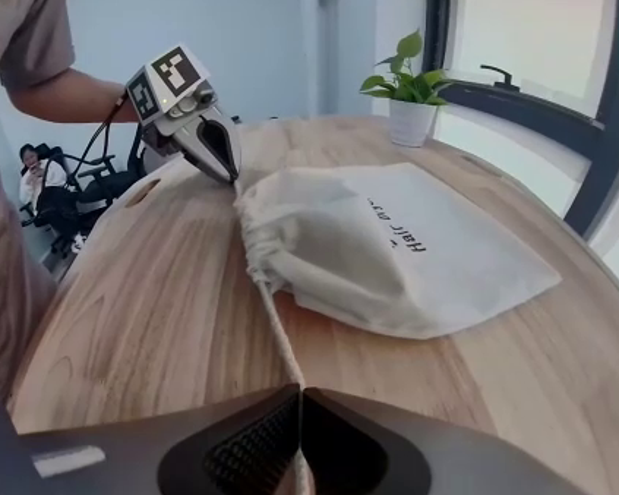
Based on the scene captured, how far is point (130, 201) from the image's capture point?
0.35m

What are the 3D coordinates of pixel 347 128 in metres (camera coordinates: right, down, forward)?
(0.110, -0.354, 0.630)

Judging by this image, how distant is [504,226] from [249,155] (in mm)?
458

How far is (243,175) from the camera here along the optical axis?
1.216 ft

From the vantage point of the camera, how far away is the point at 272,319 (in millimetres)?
144

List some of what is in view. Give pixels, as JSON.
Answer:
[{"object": "bag", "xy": [391, 257]}]

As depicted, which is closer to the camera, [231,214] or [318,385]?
[318,385]

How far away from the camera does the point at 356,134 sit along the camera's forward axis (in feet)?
1.86

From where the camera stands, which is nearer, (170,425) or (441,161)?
(170,425)

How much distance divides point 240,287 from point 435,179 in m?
0.32

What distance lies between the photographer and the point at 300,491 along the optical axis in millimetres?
80

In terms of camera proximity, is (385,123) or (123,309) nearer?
(123,309)

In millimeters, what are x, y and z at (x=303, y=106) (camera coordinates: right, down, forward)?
(-46, -1102, 1634)

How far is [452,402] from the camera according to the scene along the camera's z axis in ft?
0.31

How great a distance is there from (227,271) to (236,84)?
1.85 m

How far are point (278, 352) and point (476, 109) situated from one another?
1045 millimetres

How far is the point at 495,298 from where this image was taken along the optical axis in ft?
0.48

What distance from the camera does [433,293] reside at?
0.503 ft
